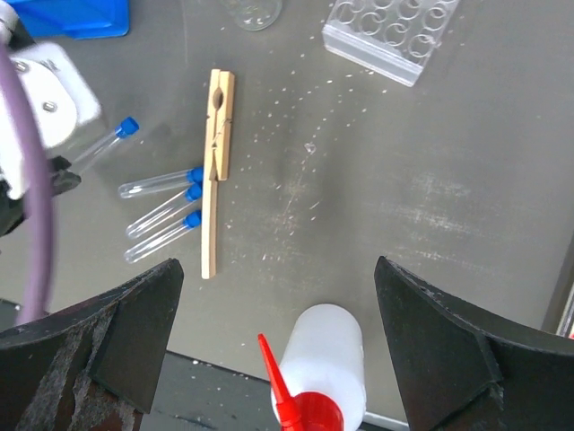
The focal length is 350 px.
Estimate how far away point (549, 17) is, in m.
0.251
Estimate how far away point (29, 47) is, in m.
0.155
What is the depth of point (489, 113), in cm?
26.5
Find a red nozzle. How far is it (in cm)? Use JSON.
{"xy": [288, 409], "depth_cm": 17.1}
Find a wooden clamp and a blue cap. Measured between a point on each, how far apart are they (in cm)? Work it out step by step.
Wooden clamp: pixel (221, 84), depth ≈ 28.6 cm
Blue cap: pixel (128, 126), depth ≈ 29.2 cm
Offset across the image ≈ 8.5 cm
Depth offset = 29.2 − 28.6 = 0.6 cm
Total distance = √(offset across the image² + depth offset²) = √(8.5² + 0.6²) = 8.5 cm
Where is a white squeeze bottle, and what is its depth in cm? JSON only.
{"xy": [317, 383], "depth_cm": 19.9}
